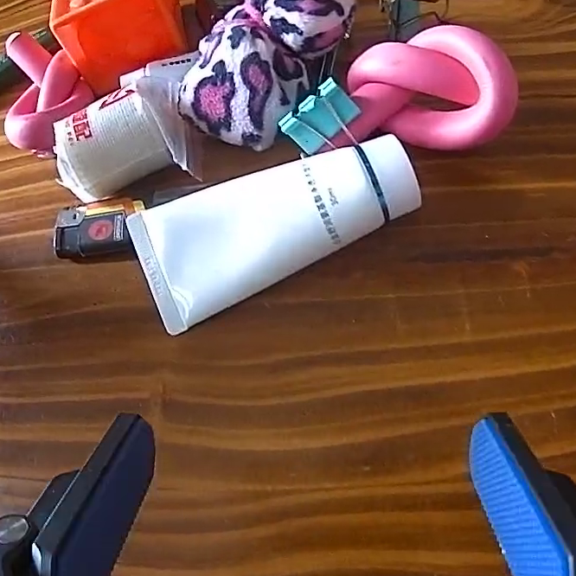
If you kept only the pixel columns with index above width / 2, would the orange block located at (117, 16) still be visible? no
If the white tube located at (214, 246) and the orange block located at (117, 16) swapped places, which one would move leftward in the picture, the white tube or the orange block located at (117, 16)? the white tube
